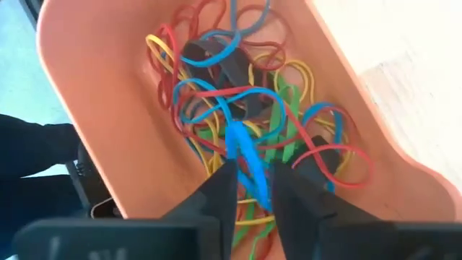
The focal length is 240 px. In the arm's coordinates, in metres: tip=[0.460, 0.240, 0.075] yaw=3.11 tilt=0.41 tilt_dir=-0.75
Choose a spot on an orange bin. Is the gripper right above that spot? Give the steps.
Orange bin: pixel (94, 32)
Spot straight below the gripper: (268, 150)
Offset right in the image ~ -0.103 m
Offset up in the image ~ 0.075 m
Image right, in the arm's axes = (cos(yaw), sin(yaw)) = (cos(3.11), sin(3.11)) = (-1.000, 0.032)
Image up, in the arm's axes = (-sin(yaw), cos(yaw)) = (-0.032, -1.000)
Move = offset right * image right + offset up * image up = -0.103 * (-1.000, 0.032) + 0.075 * (-0.032, -1.000) = (0.101, -0.078) m
Target = tip + move = (0.460, 0.240) + (0.101, -0.078) = (0.561, 0.162) m
Length of the move = sqrt(0.101**2 + (-0.078)**2) = 0.128 m
Lined up (within 0.02 m)? 0.128 >= 0.02, so no
